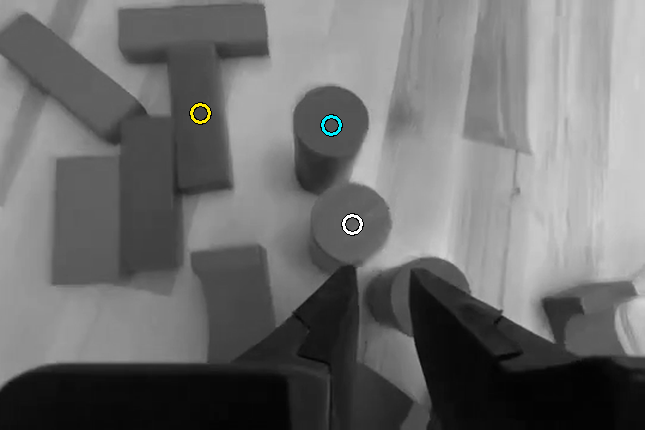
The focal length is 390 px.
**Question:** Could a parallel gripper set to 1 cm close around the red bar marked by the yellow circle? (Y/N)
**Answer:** N

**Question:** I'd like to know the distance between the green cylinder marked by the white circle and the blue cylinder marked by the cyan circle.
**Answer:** 3.9 cm

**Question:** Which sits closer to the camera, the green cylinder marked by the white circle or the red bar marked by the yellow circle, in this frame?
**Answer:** the green cylinder

